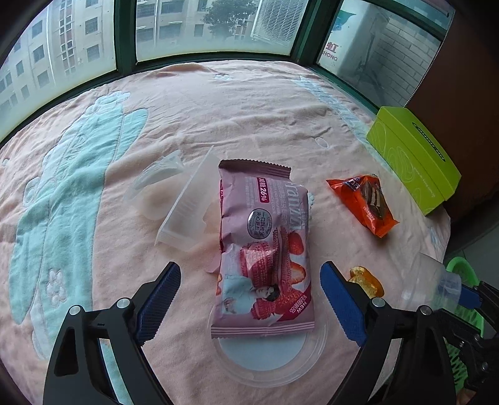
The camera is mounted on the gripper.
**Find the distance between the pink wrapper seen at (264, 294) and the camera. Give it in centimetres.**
The pink wrapper seen at (264, 294) sits about 12 centimetres away.

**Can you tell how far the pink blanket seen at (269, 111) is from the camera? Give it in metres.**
Somewhere near 0.29 metres.

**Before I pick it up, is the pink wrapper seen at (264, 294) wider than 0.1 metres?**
No.

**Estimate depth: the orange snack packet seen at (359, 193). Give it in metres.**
0.20 metres.

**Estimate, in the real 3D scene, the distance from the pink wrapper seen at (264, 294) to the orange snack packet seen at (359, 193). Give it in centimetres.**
Approximately 16 centimetres.

